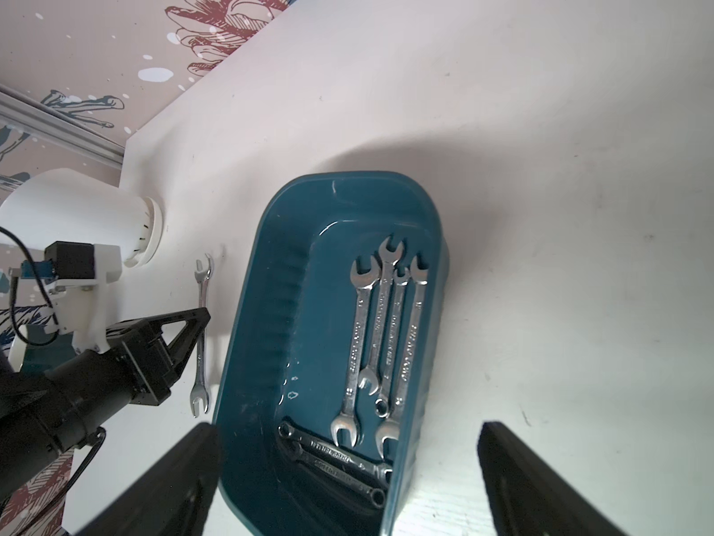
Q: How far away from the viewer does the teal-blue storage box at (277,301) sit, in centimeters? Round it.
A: I'd estimate 28 centimeters.
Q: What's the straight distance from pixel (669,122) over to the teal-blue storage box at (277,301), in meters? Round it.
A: Looks like 0.30 meters.
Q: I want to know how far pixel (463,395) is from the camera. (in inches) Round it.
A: Close to 8 inches.
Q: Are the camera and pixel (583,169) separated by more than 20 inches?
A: no
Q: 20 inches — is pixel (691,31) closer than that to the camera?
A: yes
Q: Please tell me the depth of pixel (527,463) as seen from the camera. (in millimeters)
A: Close to 75 millimeters.
